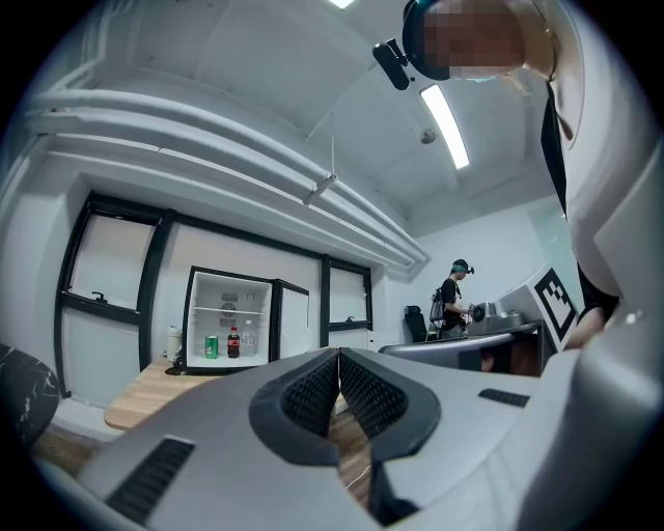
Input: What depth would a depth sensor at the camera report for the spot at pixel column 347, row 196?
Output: 1.27 m.
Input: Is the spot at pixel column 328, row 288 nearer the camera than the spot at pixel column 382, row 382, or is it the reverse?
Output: The spot at pixel column 382, row 382.
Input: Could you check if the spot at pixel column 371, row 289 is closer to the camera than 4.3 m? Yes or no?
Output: Yes.
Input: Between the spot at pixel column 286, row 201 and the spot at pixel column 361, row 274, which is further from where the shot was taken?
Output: The spot at pixel column 361, row 274.
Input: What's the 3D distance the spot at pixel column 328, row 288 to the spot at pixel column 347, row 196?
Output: 1.07 m.
